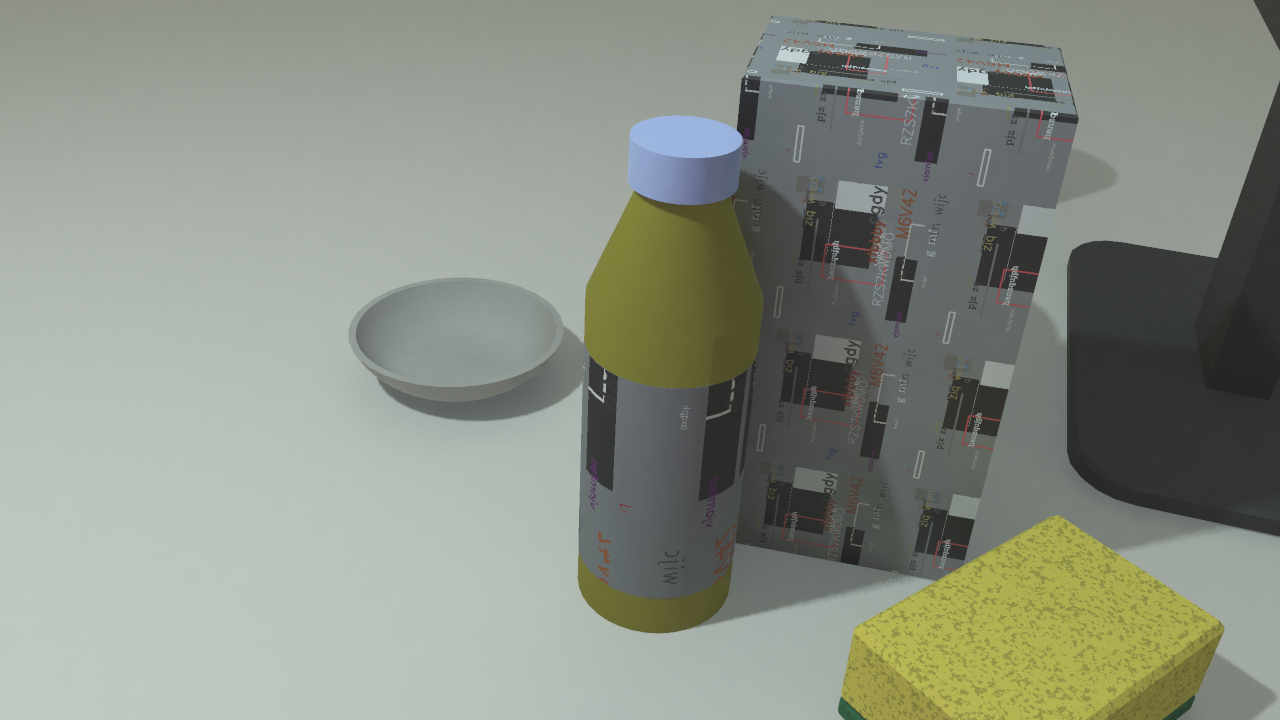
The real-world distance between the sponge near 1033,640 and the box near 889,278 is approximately 4.3 in.
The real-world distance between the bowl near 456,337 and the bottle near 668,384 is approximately 8.2 in.
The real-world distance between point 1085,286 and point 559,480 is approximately 11.4 in.
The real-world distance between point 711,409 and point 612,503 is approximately 1.8 in.
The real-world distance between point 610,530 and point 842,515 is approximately 3.4 in.
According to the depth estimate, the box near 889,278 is 13.6 in from the camera.
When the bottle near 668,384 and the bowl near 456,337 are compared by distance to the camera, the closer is the bottle.
